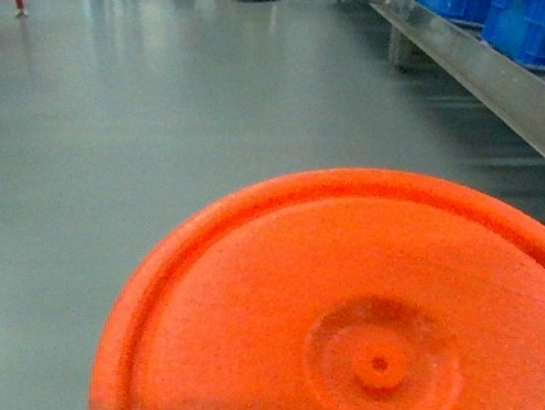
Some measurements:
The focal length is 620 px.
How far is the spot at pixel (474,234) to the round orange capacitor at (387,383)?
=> 19 mm
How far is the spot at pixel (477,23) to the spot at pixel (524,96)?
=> 547 mm
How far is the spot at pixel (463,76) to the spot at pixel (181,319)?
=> 1460 mm
